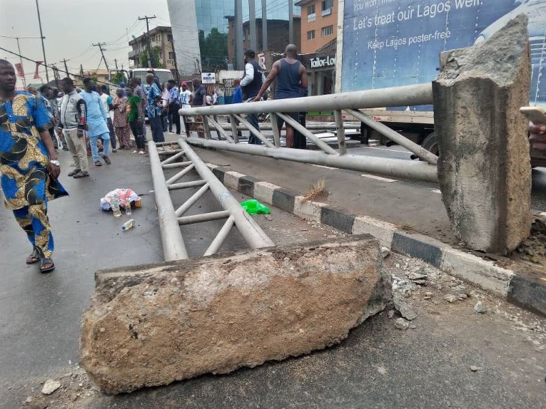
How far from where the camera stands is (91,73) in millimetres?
65597

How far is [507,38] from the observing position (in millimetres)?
2228

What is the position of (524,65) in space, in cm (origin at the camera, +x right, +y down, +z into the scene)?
(150, -83, 221)

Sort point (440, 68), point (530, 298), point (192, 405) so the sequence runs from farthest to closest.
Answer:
point (440, 68) → point (530, 298) → point (192, 405)

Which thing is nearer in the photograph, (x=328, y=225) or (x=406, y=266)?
(x=406, y=266)

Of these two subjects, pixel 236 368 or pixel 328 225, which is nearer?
pixel 236 368

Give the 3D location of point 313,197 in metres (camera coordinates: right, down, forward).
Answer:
(0.47, -0.08, 4.23)

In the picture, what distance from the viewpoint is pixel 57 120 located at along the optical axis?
39.0ft

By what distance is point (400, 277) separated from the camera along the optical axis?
2.66 metres

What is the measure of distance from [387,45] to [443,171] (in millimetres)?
5317

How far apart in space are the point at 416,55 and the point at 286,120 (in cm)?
341

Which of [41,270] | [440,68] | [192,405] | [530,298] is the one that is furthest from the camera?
[41,270]

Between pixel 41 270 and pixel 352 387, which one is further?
pixel 41 270

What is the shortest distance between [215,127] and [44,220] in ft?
14.9

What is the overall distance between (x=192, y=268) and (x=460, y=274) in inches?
71.8

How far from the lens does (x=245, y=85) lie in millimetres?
7460

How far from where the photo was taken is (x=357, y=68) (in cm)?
771

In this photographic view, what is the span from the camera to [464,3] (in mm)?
5615

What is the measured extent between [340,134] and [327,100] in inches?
14.6

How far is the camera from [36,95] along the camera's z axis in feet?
11.2

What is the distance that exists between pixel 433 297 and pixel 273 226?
195 centimetres

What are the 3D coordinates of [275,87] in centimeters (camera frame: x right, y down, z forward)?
(4, -216, 680)

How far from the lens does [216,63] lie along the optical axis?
54586mm
